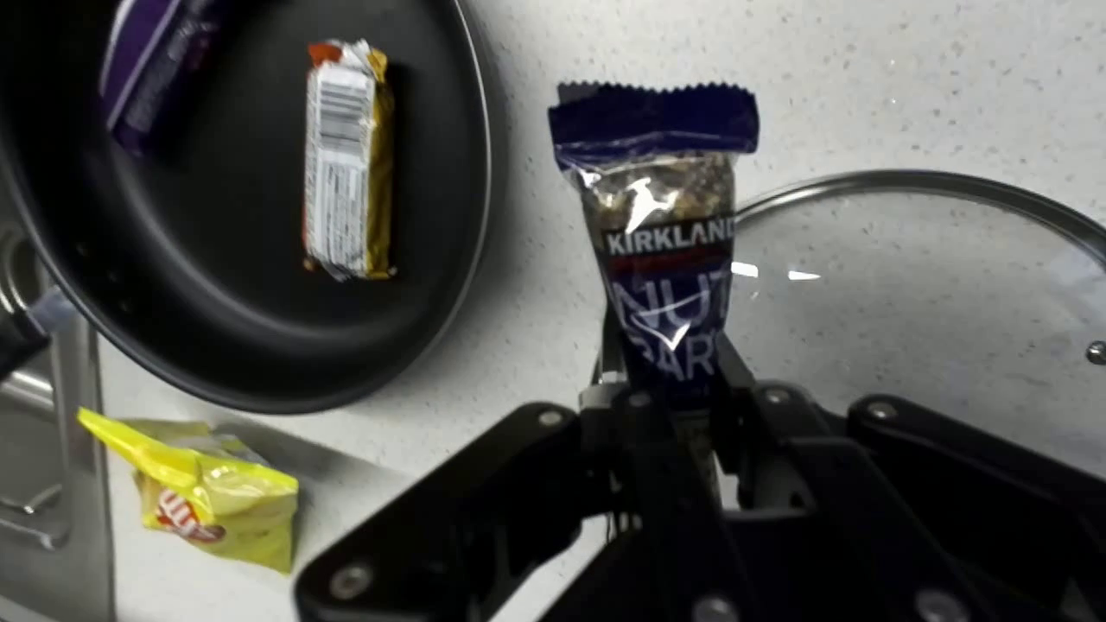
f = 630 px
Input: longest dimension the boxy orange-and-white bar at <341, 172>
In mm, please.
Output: 116 millimetres, roughly.
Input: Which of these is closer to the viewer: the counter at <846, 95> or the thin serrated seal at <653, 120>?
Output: The thin serrated seal is closest.
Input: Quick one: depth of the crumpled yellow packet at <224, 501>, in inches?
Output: 14.0 inches, roughly.
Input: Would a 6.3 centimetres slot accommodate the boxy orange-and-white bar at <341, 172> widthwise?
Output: yes
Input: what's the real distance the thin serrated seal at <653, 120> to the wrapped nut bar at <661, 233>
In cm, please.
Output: My estimate is 2.3 centimetres.
